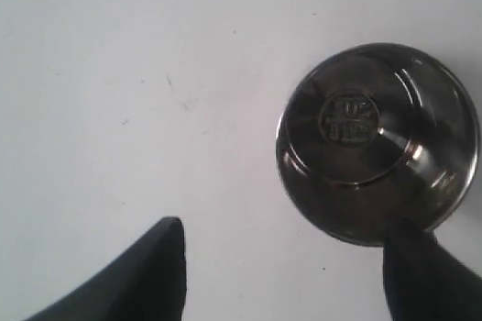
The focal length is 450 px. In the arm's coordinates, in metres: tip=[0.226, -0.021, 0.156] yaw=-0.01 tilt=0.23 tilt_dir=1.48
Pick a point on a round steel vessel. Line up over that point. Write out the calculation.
Round steel vessel: pixel (377, 140)
Where the gripper would land: (278, 156)
Gap right in the image ≈ 0.056 m
Gap up in the image ≈ 0.009 m
Image right, in the arm's axes = (cos(yaw), sin(yaw)) = (cos(-0.01), sin(-0.01)) = (1.000, -0.010)
Image up, in the arm's axes = (-sin(yaw), cos(yaw)) = (0.010, 1.000)
Move = gap right × image right + gap up × image up = 0.056 × (1.000, -0.010) + 0.009 × (0.010, 1.000) = (0.056, 0.008) m
New position = tip + move = (0.226, -0.021) + (0.056, 0.008) = (0.282, -0.013) m
Length of the move = √(0.056² + 0.008²) = 0.057 m
Lined up to begin with (within 0.02 m)? 0.057 ≥ 0.02, so no
